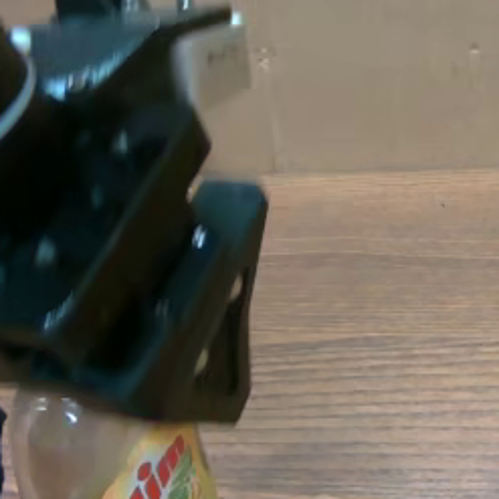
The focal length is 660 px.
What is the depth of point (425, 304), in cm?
43.7
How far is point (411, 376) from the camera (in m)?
0.375
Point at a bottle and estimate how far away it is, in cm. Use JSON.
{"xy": [114, 469], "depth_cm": 19.2}
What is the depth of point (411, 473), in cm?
31.4
